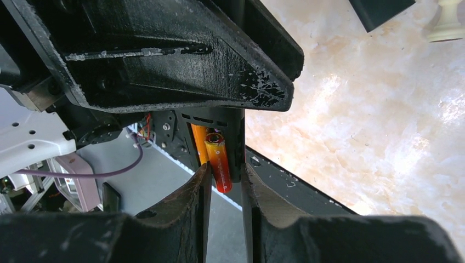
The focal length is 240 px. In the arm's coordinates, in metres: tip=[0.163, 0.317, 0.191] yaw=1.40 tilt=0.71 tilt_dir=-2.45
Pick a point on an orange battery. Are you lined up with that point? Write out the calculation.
Orange battery: pixel (215, 145)
Spot straight below the gripper: (226, 165)
Error right in the picture ≈ 0.005 m, after correcting for the viewing angle (in raw pixels, the point is left of the landing spot)
Error up in the picture ≈ 0.024 m
Picture right, in the arm's axes = (cos(yaw), sin(yaw)) = (cos(1.40), sin(1.40)) = (0.170, 0.985)
Picture up, in the arm's axes = (-sin(yaw), cos(yaw)) = (-0.985, 0.170)
Move = error right * picture right + error up * picture up = 0.005 * (0.170, 0.985) + 0.024 * (-0.985, 0.170) = (-0.023, 0.009) m
Goal = tip + move = (0.163, 0.317) + (-0.023, 0.009) = (0.140, 0.326) m
Distance to move = sqrt((-0.023)^2 + 0.009^2) = 0.025 m
Lined up (within 0.02 m)? 0.025 >= 0.02, so no
